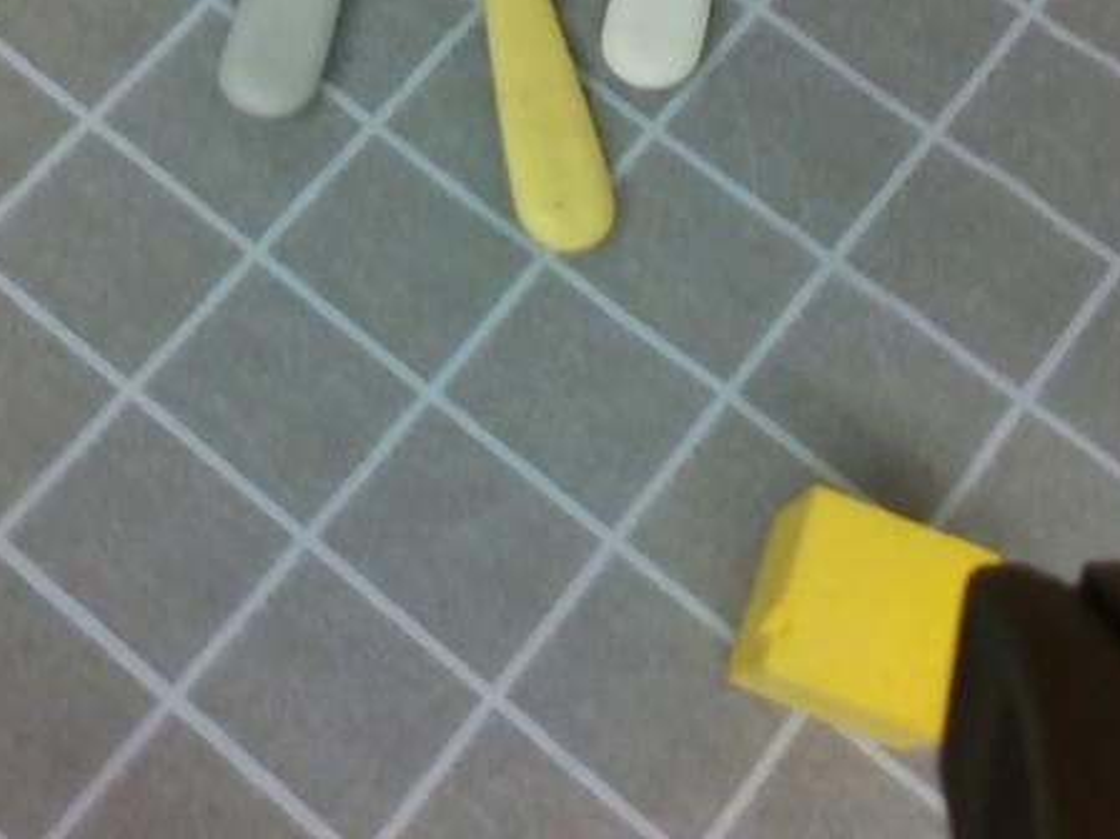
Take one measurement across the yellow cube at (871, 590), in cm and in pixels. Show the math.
Physical span ≈ 4.0 cm
Edge pixels: (823, 718), (899, 519)
Apparent span = sqrt((899 - 823)^2 + (718 - 519)^2) = 213 px
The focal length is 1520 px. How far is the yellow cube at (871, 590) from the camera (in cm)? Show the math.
Distance from the camera = focal length * physical span / apparent span = 1520 * 4.0 / 213 = 28.5 cm
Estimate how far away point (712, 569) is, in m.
0.309
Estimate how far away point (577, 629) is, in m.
0.304
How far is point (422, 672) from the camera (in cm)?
30.0
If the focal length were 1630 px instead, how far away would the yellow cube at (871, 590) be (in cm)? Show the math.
Distance from the camera = focal length * physical span / apparent span = 1630 * 4.0 / 213 = 30.6 cm
